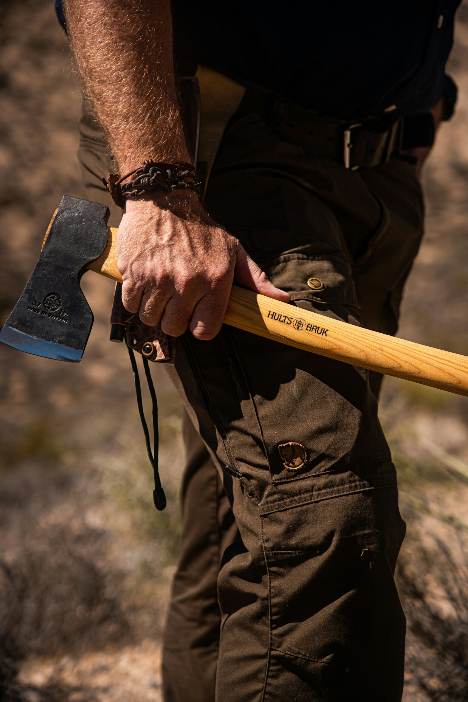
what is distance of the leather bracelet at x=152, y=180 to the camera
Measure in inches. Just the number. 20
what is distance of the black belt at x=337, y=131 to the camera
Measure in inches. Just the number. 25
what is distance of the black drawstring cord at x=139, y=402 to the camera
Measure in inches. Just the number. 24
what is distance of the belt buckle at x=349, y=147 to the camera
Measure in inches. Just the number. 25
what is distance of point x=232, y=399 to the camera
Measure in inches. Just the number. 21
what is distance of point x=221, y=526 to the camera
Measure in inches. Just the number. 29
